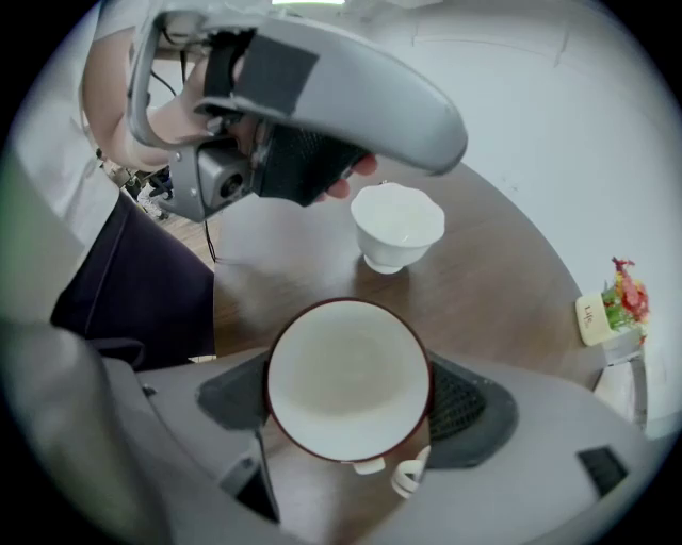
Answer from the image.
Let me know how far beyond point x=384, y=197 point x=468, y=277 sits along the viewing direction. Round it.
About 0.05m
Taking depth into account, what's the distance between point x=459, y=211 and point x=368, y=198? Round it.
About 0.27m
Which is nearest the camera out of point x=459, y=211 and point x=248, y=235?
Point x=248, y=235
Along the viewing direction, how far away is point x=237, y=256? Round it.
About 0.24m
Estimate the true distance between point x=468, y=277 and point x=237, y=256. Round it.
About 0.39m
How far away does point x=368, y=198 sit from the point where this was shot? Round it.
About 0.18m
